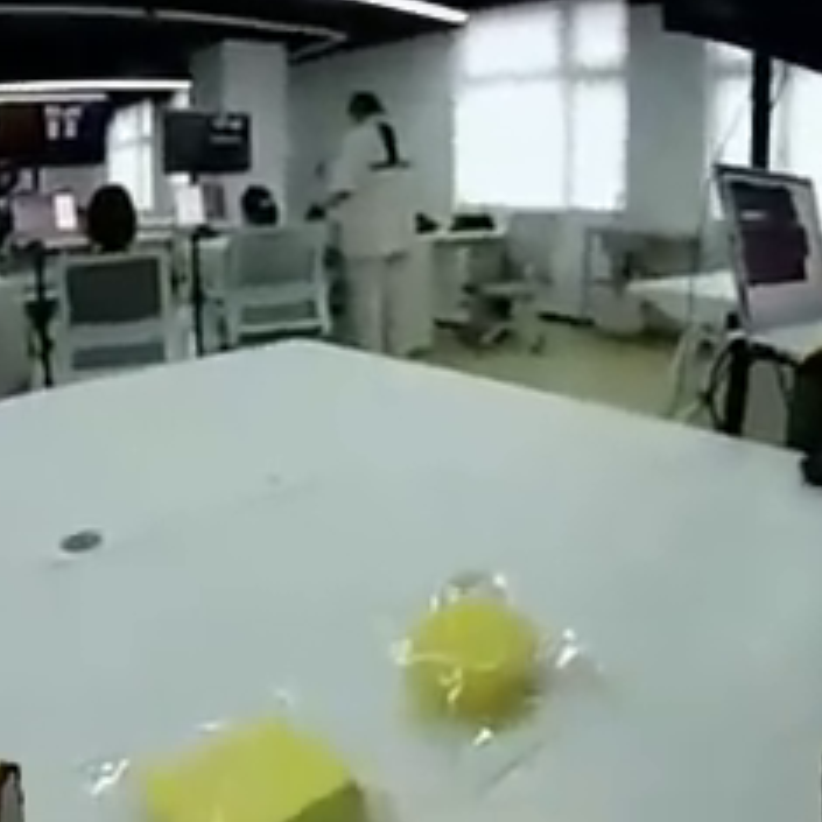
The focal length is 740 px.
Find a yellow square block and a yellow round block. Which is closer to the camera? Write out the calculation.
Yellow square block: pixel (260, 809), depth: about 28.3 cm
Yellow round block: pixel (470, 652), depth: about 40.7 cm
Comparison: 28.3 < 40.7
Answer: yellow square block
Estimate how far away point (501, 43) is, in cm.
534.6
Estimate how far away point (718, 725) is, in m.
0.385
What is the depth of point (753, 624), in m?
0.486
